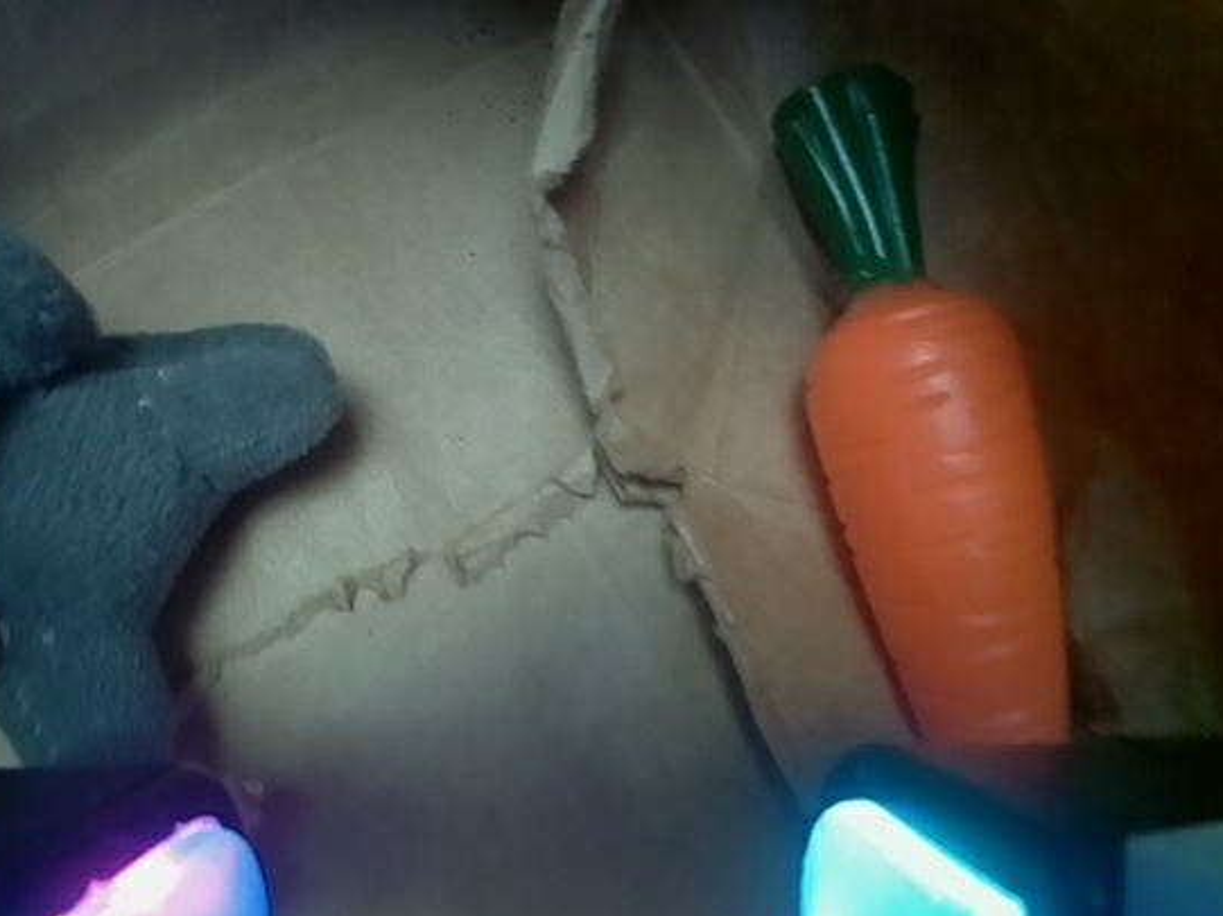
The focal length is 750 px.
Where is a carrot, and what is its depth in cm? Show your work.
Position in the image: (918, 396)
Edges: (815, 437), (1026, 387)
Size in the image = √((1026 − 815)² + (437 − 387)²) = 217 px
True size ≈ 2.8 cm
Distance from the camera = focal length × true size / size in the image = 750 × 2.8 / 217 = 9.7 cm
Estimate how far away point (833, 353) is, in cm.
10.2
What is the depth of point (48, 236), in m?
0.103
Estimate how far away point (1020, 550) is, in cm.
9.6
